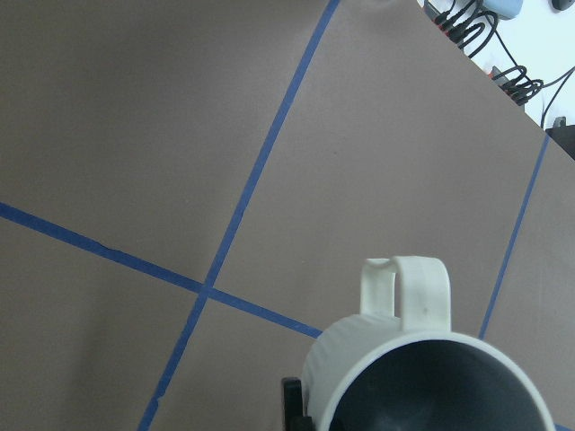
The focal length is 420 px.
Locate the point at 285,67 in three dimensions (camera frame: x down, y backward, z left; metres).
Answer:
(-0.153, -0.424, 0.003)

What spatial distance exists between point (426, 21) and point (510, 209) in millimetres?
287

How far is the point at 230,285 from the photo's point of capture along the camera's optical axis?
40.4cm

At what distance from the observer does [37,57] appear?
32.3cm

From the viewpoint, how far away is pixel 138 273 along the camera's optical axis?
36.4 cm

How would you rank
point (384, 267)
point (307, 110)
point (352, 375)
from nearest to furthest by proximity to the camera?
point (352, 375) < point (384, 267) < point (307, 110)

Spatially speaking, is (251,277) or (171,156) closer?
(171,156)

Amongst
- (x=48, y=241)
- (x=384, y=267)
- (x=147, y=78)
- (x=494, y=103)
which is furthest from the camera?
(x=494, y=103)

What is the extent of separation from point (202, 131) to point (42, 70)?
13.3 centimetres

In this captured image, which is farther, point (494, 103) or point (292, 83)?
point (494, 103)

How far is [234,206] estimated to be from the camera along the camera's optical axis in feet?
1.324

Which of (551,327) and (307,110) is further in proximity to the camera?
(551,327)

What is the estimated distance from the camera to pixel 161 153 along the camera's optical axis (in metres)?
0.370

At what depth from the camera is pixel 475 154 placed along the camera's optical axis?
0.560 metres

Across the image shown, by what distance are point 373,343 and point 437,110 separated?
17.36 inches

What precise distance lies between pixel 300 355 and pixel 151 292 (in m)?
0.172

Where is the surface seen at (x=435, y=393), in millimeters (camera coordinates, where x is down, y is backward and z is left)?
(85, -202, -71)

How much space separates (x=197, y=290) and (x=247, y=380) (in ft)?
0.351

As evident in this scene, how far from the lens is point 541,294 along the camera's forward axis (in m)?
0.640

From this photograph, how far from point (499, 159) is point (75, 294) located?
0.548 meters

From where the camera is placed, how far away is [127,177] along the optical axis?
14.07 inches

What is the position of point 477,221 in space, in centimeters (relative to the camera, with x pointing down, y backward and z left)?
(0.4, -56.6, -25.7)

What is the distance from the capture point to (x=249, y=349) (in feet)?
1.362
